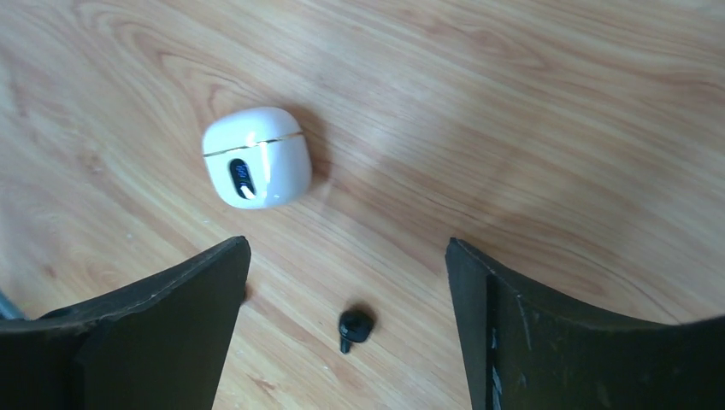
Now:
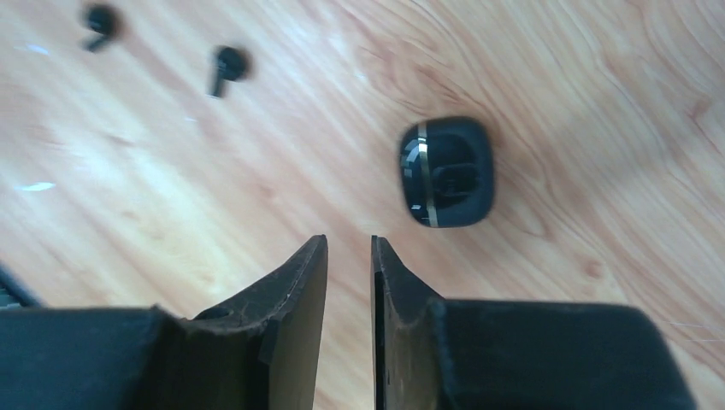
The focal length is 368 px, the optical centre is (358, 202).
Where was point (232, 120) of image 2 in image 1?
[368, 368]
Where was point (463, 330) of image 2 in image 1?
on the gripper
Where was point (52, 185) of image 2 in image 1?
out of view
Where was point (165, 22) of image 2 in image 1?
[285, 286]
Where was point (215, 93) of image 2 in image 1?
[346, 352]
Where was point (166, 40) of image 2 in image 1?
[289, 301]
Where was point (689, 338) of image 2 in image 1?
out of view
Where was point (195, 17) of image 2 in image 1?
[311, 280]
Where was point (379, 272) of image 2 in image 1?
on the gripper
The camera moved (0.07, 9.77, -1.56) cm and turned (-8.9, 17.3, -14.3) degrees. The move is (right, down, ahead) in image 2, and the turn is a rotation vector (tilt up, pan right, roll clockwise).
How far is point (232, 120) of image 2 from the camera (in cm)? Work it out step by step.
Same point in image 1: (368, 368)
Lens distortion: small
Without the rotation = (368, 368) rotated by (8.9, -17.3, 14.3) degrees = (223, 294)
Shift in y = 294 - 120 = 174 px
Pixels from centre = 294 - 202 = 92 px
Depth = (focal length * move down - pixels from centre * move ahead) / shift = (368 * 9.77 - 92 * (-1.56)) / 174 = (3595.36 - (-143.52)) / 174 = 3738.88 / 174 = 21.5 cm
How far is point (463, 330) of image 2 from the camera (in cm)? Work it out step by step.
Same point in image 1: it moves with the camera, so can't triangulate
Depth by eye ≈ 3.2 cm
